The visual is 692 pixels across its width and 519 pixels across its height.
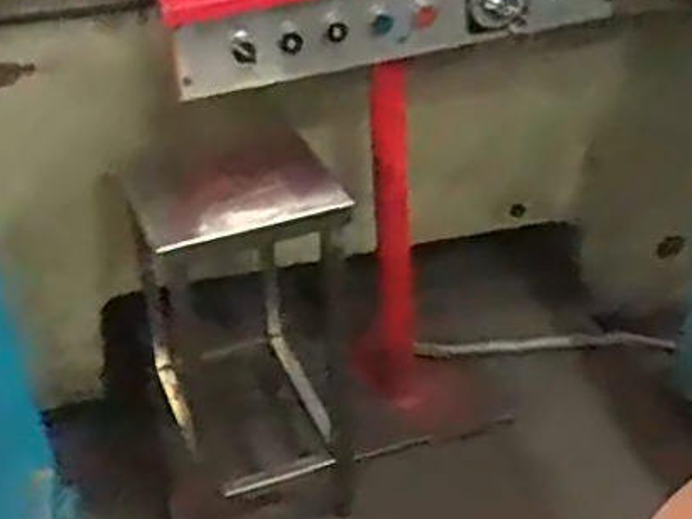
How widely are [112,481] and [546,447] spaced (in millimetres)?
701

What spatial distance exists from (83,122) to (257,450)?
58.3 cm

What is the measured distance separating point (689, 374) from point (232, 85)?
908 mm

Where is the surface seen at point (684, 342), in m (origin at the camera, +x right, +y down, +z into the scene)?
(0.541, 0.136, 1.584)

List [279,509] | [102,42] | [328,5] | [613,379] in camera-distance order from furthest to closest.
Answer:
[613,379] > [279,509] > [102,42] > [328,5]

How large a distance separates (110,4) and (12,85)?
0.188 metres

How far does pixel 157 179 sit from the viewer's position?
54.92 inches

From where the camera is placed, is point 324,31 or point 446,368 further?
point 446,368

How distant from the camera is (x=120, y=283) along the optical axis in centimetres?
148.1

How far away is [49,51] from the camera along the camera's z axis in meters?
1.238

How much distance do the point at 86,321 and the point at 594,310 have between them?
3.242 ft

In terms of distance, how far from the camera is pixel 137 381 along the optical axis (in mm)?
1555

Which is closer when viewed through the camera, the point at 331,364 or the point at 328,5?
the point at 328,5

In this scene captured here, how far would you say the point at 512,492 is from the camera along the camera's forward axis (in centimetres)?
144.0

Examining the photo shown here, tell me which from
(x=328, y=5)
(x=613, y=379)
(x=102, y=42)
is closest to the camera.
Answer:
(x=328, y=5)

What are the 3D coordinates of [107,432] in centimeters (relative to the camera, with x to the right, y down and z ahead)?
(-40.2, 29.2, 154.6)

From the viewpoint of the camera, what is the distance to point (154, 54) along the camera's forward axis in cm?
126.6

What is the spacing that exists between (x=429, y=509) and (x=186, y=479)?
1.263 feet

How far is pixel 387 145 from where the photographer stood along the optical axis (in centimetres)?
132.7

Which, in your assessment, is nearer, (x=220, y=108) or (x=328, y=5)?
(x=328, y=5)

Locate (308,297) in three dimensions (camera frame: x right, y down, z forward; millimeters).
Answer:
(-62, 61, 1500)

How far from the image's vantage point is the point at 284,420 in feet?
4.921

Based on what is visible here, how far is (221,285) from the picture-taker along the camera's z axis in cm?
148.4
